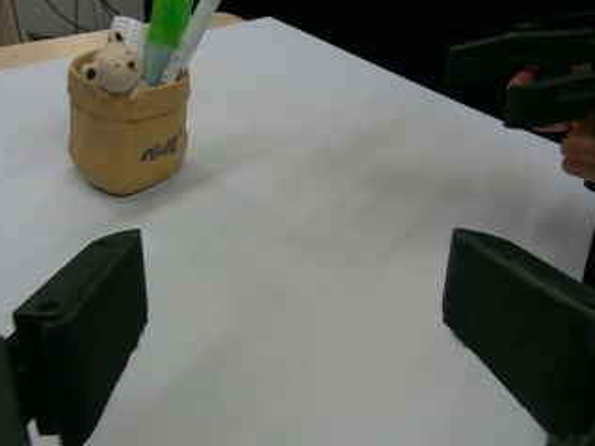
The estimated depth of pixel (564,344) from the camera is 7.2 centimeters.
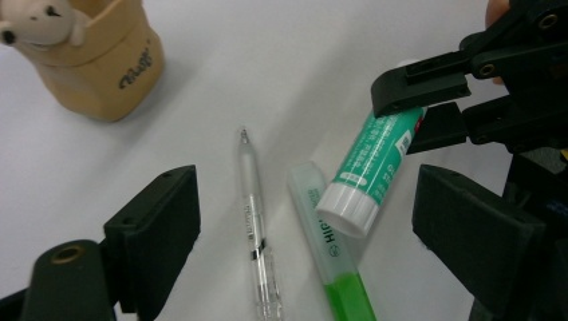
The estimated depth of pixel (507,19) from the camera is 11.2 centimeters.
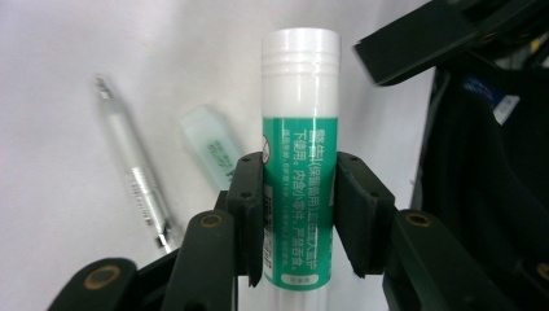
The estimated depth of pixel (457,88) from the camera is 29.8 centimeters.
